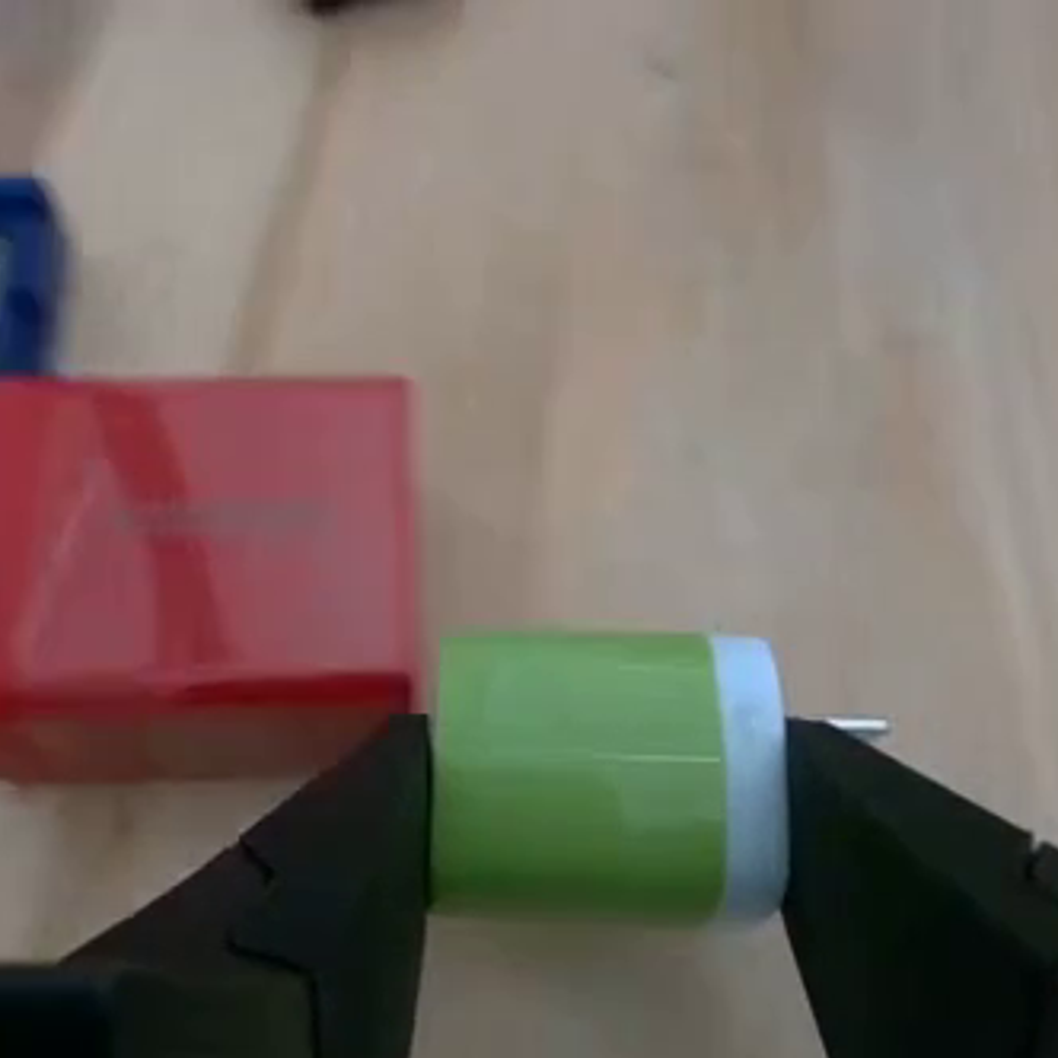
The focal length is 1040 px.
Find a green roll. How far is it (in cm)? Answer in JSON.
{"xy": [607, 731], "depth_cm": 10.0}
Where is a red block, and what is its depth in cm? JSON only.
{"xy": [167, 635], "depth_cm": 11.3}
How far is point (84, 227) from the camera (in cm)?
17.4
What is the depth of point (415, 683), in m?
0.116
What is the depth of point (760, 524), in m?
0.155
